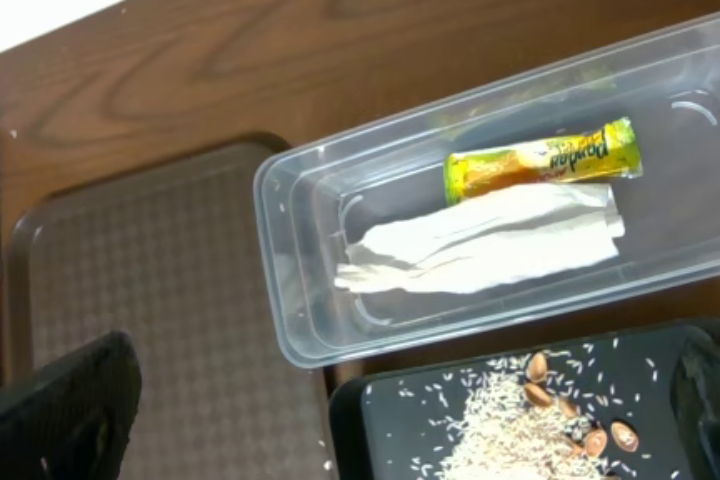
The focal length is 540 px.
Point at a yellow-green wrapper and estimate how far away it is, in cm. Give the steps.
Location: (597, 154)
Endpoints: (446, 174), (637, 145)
Size in the image = sqrt((637 - 446)^2 + (174 - 145)^2) = 193 px
Actual size: about 13.0 cm
Distance = focal length * actual size / size in the image = 540 * 13.0 / 193 = 36.4 cm
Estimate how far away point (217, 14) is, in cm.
49.8
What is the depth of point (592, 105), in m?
0.378
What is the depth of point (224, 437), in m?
0.427
